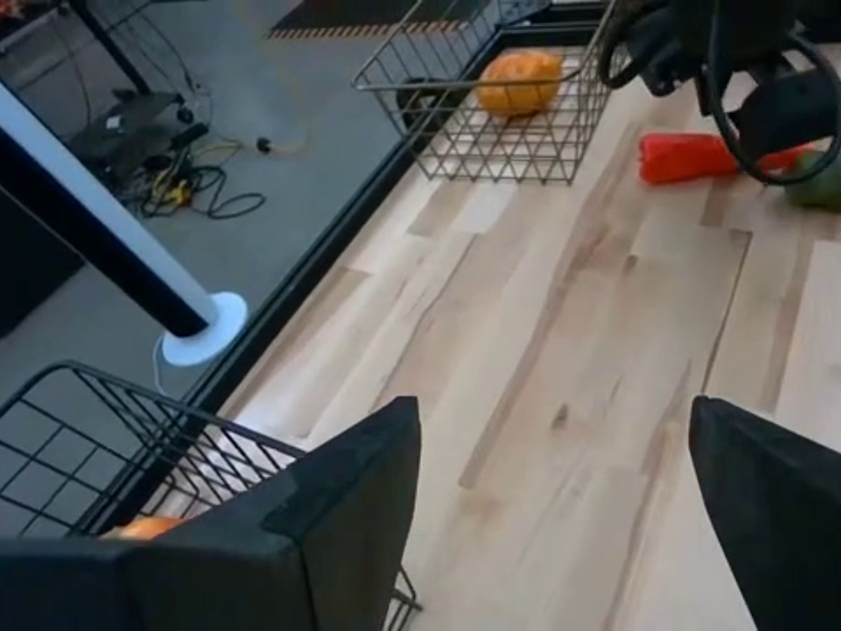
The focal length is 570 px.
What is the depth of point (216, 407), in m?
0.466
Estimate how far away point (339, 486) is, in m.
0.070
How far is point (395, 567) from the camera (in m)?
0.091
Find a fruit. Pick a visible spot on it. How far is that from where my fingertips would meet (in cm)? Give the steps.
Where the fingertips would meet: pixel (558, 419), depth ≈ 11.0 cm
Fruit: pixel (519, 99), depth ≈ 59.1 cm
Forward = object depth - fingertip depth = 59.1 - 11.0 = 48.1 cm
Right of the fingertips ≈ 0.4 cm
Down from the fingertips ≈ -25.0 cm
Straight-line distance = √(forward² + right² + down²) = √(48.1² + 0.4² + (-25.0)²) = 54.2 cm
